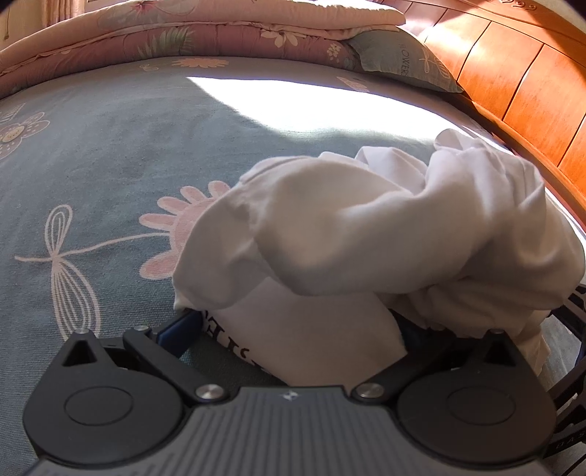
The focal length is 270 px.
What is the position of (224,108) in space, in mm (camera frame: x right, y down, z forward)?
(-97, -205, 355)

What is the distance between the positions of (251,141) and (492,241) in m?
0.277

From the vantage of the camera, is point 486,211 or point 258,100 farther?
point 258,100

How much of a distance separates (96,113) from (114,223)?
0.279 metres

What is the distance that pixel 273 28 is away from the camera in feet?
2.185

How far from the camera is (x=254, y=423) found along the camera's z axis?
0.049m

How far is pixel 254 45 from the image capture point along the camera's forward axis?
26.06 inches

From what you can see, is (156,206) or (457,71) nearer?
(156,206)

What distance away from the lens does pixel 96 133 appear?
263 millimetres

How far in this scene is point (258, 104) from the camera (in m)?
0.382

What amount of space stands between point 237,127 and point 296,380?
299 millimetres

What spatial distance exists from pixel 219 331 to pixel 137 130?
0.283 metres

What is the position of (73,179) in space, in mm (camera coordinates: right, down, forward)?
(-215, -67, 201)

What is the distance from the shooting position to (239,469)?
0.037 m

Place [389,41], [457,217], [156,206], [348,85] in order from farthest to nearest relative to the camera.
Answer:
1. [389,41]
2. [348,85]
3. [156,206]
4. [457,217]

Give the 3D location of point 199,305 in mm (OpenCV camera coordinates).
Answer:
(-43, 27, 122)

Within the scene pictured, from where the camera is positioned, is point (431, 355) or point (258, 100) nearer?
point (431, 355)

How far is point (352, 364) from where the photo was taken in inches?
4.55

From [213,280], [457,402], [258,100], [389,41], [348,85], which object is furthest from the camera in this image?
[389,41]

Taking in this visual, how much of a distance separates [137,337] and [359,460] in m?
0.080

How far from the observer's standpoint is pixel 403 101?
59.7 cm

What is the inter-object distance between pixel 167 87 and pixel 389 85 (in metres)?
0.676

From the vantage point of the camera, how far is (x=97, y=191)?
0.197m
